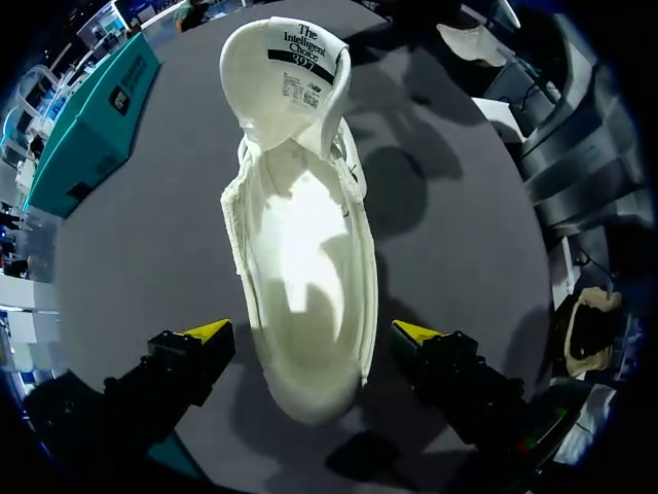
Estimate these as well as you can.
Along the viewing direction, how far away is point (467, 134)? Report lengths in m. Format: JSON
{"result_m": 0.236}
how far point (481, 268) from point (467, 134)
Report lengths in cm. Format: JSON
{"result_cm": 19.5}
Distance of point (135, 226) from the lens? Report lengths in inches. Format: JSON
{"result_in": 8.6}
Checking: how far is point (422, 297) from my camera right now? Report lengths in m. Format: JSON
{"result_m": 0.198}
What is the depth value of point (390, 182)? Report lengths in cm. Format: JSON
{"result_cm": 22.1}
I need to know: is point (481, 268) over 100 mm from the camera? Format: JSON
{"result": true}
